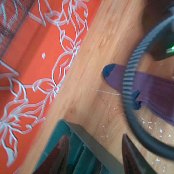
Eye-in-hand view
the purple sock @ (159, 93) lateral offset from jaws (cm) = 17 right
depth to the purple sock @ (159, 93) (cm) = 25
